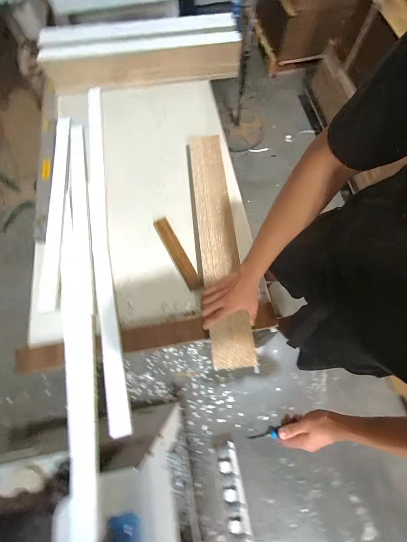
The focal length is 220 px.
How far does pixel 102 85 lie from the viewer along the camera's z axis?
0.916 m

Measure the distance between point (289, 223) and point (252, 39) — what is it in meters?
2.592

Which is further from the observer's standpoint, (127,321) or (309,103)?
(309,103)

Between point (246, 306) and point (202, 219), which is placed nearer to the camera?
point (246, 306)

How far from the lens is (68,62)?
83.0 cm

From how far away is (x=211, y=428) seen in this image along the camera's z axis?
4.084ft

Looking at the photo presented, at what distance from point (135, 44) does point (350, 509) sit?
7.595 ft

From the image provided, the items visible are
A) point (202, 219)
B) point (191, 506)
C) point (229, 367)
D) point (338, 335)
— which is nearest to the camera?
point (338, 335)

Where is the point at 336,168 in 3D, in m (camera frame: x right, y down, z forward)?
(0.207, -0.160, 0.348)

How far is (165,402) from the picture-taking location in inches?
50.34

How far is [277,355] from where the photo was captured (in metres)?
1.365

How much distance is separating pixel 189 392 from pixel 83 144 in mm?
1318

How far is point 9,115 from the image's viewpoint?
1.653 m

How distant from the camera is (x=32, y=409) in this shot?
1324mm

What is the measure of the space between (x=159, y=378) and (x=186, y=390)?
0.573 ft

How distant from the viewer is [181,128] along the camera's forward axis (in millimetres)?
1098

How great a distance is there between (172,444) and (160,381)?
0.324m

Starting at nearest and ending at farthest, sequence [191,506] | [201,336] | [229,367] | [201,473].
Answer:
[229,367] → [201,336] → [191,506] → [201,473]

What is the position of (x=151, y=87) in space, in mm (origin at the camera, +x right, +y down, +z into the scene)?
(-217, -775, 945)

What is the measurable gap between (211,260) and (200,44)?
856mm

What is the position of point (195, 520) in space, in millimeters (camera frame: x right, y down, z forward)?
(-37, 1178, 1059)

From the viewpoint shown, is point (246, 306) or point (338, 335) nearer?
point (338, 335)

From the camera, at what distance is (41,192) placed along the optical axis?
0.739m
